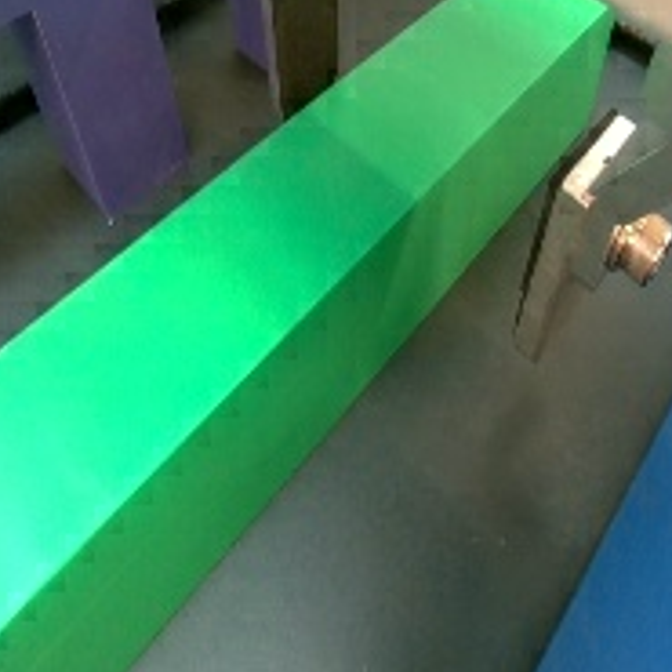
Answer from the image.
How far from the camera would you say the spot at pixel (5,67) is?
approx. 0.201 m
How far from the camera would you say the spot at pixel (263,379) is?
approx. 0.108 m
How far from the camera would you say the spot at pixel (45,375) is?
approx. 0.105 m
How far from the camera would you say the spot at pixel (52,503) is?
approx. 0.094 m
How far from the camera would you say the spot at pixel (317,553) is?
approx. 0.125 m
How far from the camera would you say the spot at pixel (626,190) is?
approx. 0.088 m
